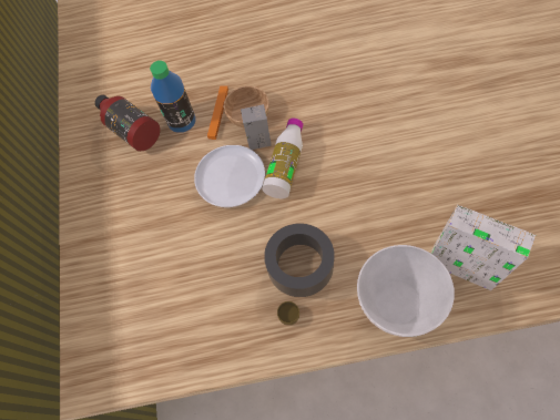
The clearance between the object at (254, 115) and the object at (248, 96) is 0.4 inches.
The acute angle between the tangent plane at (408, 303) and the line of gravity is 90 deg.
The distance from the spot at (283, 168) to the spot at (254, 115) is 4.2 inches.
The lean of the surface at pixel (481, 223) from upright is 90 deg.
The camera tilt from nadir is 27 deg.
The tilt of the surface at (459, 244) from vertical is 0 deg.
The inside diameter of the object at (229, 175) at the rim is 5.0 inches.
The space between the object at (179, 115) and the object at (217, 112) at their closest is 1.4 inches.
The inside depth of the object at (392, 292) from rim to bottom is 2.9 inches.
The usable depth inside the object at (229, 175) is 0.5 inches.
